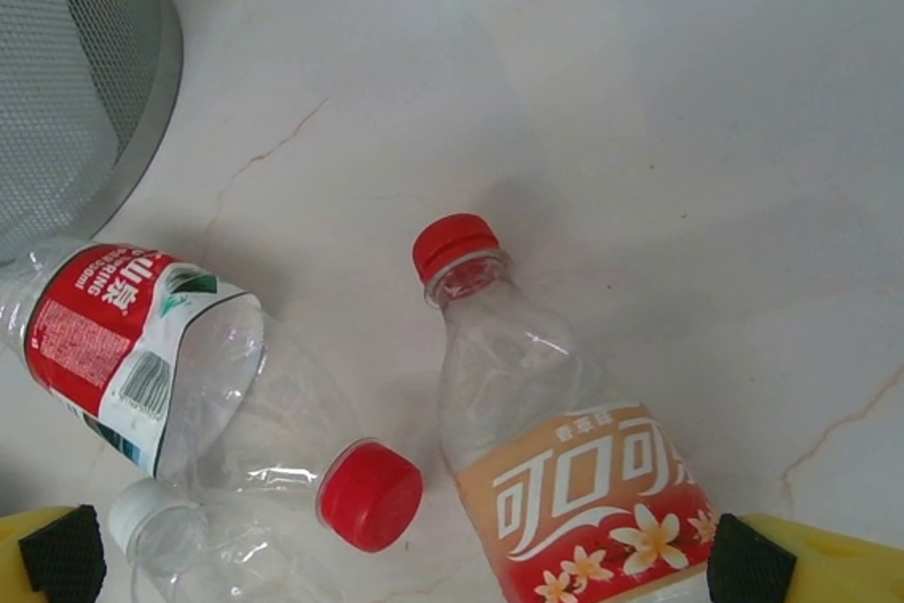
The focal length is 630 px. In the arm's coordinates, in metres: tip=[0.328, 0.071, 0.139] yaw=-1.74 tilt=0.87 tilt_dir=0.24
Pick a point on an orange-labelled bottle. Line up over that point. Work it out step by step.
Orange-labelled bottle: pixel (576, 511)
Spot straight below the gripper: (524, 533)
Error right in the image ≈ 0.012 m
Error up in the image ≈ 0.005 m
Image right, in the arm's axes = (cos(yaw), sin(yaw)) = (cos(-1.74), sin(-1.74)) = (-0.168, -0.986)
Image up, in the arm's axes = (-sin(yaw), cos(yaw)) = (0.986, -0.168)
Move = error right · image right + error up · image up = 0.012 · (-0.168, -0.986) + 0.005 · (0.986, -0.168) = (0.003, -0.013) m
Target = tip + move = (0.328, 0.071) + (0.003, -0.013) = (0.331, 0.058) m
Distance to move = √(0.003² + (-0.013)²) = 0.013 m
Already lined up (within 0.02 m)? 0.013 < 0.02, so yes
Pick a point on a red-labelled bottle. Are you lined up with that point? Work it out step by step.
Red-labelled bottle: pixel (115, 335)
Spot straight below the gripper: (524, 533)
Error right in the image ≈ -0.173 m
Error up in the image ≈ 0.075 m
Image right, in the arm's axes = (cos(yaw), sin(yaw)) = (cos(-1.74), sin(-1.74)) = (-0.168, -0.986)
Image up, in the arm's axes = (-sin(yaw), cos(yaw)) = (0.986, -0.168)
Move = error right · image right + error up · image up = -0.173 · (-0.168, -0.986) + 0.075 · (0.986, -0.168) = (0.103, 0.158) m
Target = tip + move = (0.328, 0.071) + (0.103, 0.158) = (0.431, 0.229) m
Distance to move = √(0.103² + 0.158²) = 0.189 m
Lined up (within 0.02 m)? 0.189 ≥ 0.02, so no
